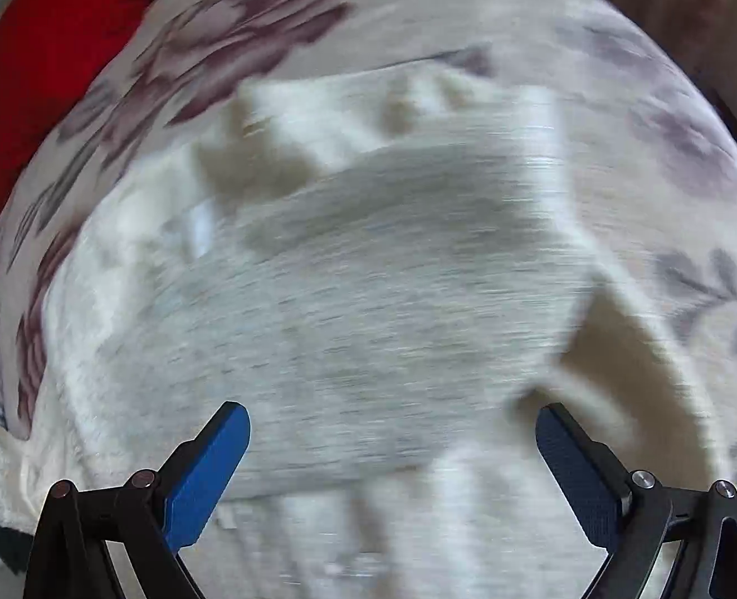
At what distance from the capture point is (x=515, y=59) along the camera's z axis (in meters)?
0.25

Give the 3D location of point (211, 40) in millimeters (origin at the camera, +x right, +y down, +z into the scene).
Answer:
(-241, -367, 355)

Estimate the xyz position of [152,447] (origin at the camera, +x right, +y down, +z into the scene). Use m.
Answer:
(-0.173, 0.113, 0.213)

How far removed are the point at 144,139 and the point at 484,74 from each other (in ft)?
1.35

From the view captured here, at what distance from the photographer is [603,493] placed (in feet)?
0.18

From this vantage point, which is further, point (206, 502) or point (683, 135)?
point (683, 135)

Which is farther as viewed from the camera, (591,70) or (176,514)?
(591,70)

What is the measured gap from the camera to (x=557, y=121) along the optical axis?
23.1 centimetres

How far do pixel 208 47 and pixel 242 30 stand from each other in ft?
0.19

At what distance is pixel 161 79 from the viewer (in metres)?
0.37

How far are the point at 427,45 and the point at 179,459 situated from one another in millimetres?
368

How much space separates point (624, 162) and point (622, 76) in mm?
120

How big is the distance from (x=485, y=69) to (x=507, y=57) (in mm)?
32

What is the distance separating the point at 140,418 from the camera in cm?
21.9

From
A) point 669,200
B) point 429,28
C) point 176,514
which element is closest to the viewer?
point 176,514

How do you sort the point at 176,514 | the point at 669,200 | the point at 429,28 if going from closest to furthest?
the point at 176,514, the point at 669,200, the point at 429,28

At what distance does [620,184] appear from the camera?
211mm

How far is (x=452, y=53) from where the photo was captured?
0.865 feet

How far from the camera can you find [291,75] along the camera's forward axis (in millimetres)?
300

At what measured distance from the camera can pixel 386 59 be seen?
277 millimetres

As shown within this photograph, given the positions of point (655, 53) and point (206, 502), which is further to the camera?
point (655, 53)

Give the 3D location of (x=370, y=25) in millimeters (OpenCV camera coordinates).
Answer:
(-9, -300, 292)

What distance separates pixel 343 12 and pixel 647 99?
351mm
